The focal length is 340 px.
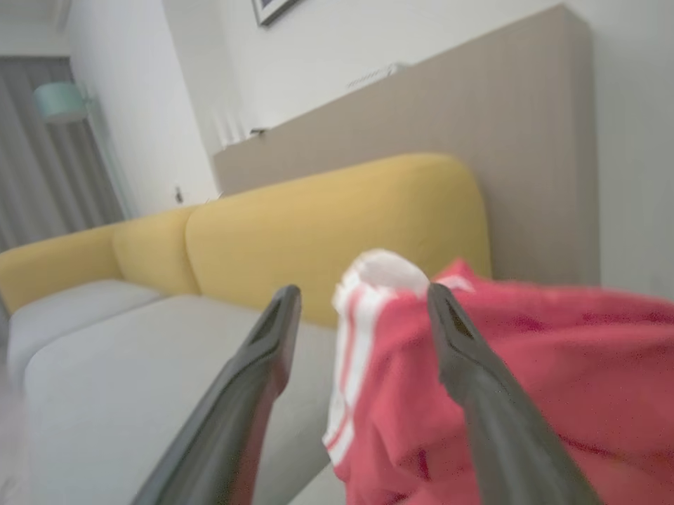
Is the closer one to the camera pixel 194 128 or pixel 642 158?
pixel 642 158

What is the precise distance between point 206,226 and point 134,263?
40.09 inches

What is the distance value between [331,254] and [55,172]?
304.5 cm

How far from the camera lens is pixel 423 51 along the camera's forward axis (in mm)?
1058

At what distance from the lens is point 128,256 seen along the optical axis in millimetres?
2038

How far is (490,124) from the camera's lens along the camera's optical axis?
2.442ft

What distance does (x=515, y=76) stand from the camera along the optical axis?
68.3 cm

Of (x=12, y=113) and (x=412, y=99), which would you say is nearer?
(x=412, y=99)

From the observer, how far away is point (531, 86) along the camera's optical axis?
667mm

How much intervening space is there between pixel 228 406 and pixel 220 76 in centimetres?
195.1

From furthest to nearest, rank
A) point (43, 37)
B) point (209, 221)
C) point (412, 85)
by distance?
point (43, 37) > point (209, 221) > point (412, 85)

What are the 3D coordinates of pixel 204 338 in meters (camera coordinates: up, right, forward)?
(-0.205, -0.313, 0.828)

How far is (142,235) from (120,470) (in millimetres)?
1503

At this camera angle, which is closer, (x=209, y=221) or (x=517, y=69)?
(x=517, y=69)

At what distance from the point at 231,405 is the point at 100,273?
102.98 inches

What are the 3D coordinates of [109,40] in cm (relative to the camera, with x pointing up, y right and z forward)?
(124.9, -133.2, 209.9)

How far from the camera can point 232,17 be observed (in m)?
1.66

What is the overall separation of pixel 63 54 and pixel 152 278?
7.519 ft

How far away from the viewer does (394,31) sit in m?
1.11

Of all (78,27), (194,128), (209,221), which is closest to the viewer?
(209,221)

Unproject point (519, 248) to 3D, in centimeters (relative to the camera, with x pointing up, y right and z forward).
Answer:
(0.9, 42.7, 77.0)

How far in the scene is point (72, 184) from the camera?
112.66 inches

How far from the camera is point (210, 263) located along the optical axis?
50.04 inches
